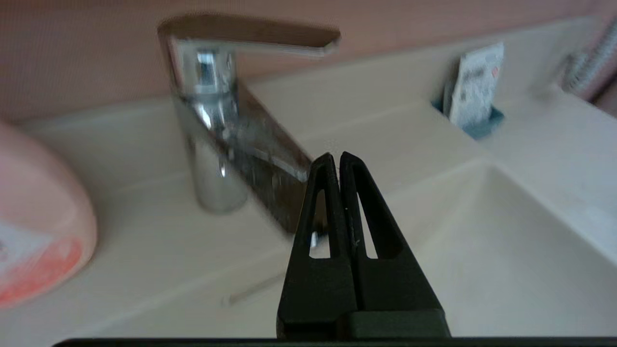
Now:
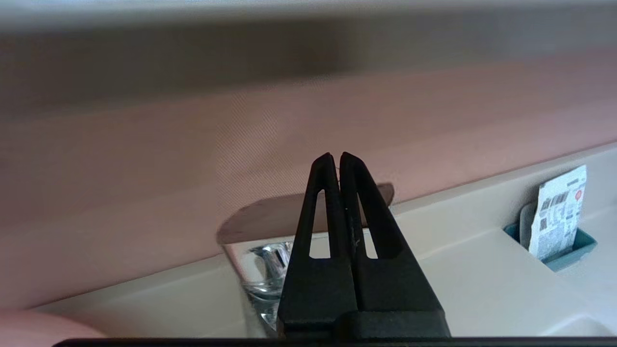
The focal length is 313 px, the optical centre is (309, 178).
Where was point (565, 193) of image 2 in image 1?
[483, 69]
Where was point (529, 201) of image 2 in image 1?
[452, 74]
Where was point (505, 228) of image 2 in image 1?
[432, 102]
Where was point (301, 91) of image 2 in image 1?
out of view
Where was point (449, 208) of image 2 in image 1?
[379, 71]
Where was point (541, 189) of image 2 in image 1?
[462, 60]
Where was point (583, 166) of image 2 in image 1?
[501, 43]
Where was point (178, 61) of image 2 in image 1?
out of view
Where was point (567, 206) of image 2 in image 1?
[484, 82]
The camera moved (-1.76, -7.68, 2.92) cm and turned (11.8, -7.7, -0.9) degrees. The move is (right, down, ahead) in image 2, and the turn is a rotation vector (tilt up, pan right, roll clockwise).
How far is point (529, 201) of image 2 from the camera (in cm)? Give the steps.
Same point in image 1: (452, 74)
Lens distortion: small
Corrected for the turn = (452, 74) rotated by (-11.8, 7.7, 0.9) degrees = (499, 140)
Disparity in y = 140 - 201 = -61 px
Pixels from centre = 140 - 178 = -38 px
Depth = (focal length * move down - pixels from centre * move ahead) / disparity = (313 * (-7.68) - (-38) * 2.92) / (-61) = (-2403.84 - (-110.96)) / (-61) = -2292.88 / (-61) = 37.6 cm
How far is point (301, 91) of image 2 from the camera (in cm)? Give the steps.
Same point in image 1: out of view, so can't triangulate
Depth ≈ 21.2 cm
